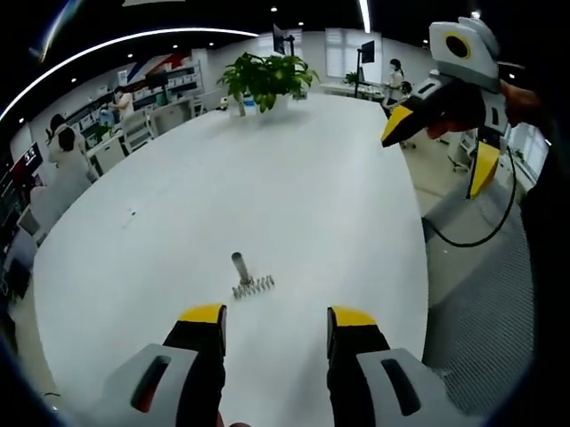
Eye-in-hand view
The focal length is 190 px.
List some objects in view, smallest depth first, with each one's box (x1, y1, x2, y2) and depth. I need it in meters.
metal bolt: [232, 252, 252, 285]; 0.190 m
metal spring: [232, 275, 275, 300]; 0.225 m
green potted plant: [218, 52, 319, 116]; 0.553 m
white office chair: [121, 110, 153, 154]; 1.882 m
green potted plant: [343, 72, 358, 85]; 2.899 m

